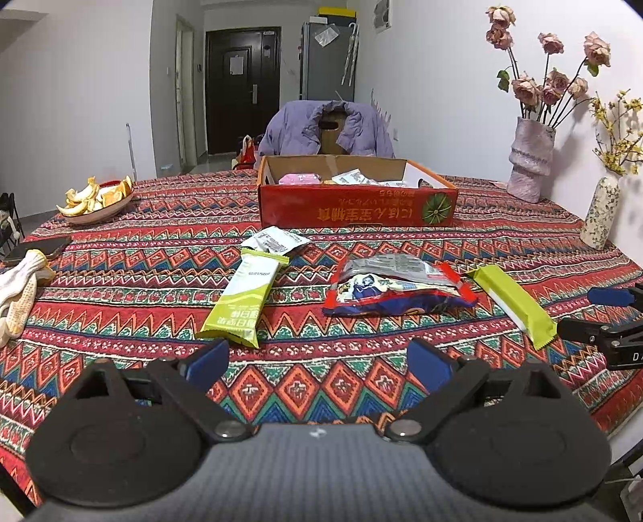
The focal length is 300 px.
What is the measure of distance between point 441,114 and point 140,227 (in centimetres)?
145.6

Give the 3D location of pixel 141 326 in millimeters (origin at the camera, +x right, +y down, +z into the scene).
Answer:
(-178, 59, 259)

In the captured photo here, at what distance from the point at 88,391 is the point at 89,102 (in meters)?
3.210

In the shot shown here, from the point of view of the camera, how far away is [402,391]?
0.709 ft

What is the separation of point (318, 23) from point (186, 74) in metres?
1.963

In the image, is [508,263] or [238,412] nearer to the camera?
[238,412]

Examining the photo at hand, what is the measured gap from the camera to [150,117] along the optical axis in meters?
2.163

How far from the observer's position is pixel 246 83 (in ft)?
12.931

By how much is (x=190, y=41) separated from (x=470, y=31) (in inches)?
145.27

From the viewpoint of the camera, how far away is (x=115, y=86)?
188.5 cm

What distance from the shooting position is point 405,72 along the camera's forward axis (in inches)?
63.32

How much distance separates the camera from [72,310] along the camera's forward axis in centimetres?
26.3

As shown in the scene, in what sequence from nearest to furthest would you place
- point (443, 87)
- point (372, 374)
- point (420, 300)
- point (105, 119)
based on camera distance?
point (372, 374) < point (420, 300) < point (443, 87) < point (105, 119)

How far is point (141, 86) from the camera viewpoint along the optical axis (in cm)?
197.2

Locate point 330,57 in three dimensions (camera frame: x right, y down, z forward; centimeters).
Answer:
(11.4, -212.8, 249.7)

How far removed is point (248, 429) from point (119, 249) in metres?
0.437

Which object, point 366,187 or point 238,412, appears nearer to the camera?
point 238,412

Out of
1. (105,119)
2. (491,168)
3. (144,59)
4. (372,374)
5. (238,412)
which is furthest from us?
(105,119)

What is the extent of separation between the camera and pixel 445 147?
132.6cm

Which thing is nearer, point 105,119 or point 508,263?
point 508,263

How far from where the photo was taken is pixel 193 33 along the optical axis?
286.2cm

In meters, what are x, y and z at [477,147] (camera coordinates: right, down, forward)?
(0.675, -0.510, 1.080)

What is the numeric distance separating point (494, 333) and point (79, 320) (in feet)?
1.472
